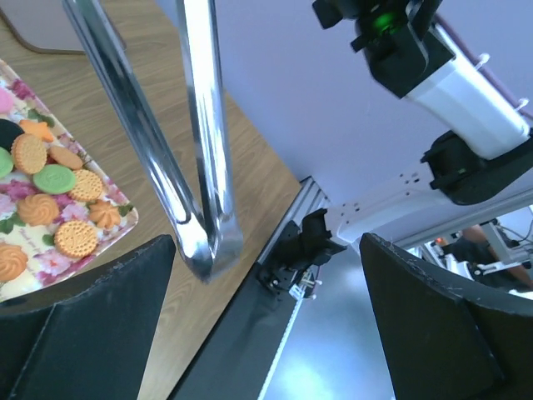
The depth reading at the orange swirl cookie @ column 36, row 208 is 38.2 cm.
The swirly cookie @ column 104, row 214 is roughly 3.9 cm across.
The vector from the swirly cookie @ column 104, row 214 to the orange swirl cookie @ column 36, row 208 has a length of 7.9 cm.
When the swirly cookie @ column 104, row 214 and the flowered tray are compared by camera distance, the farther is the swirly cookie.
